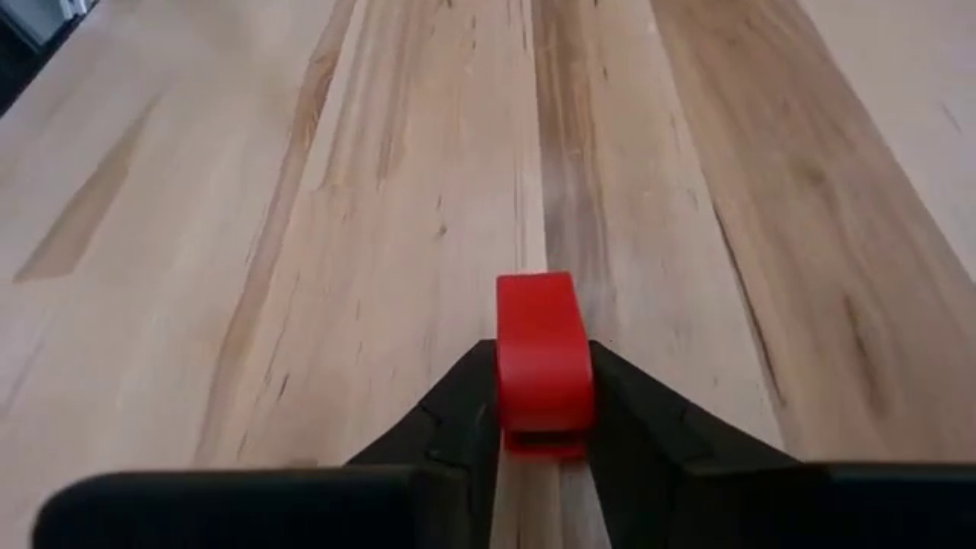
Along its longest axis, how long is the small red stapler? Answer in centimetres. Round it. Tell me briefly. Looks like 4 cm.
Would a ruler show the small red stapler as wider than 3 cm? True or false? false
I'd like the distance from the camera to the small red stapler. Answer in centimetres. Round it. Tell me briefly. About 9 cm from the camera.
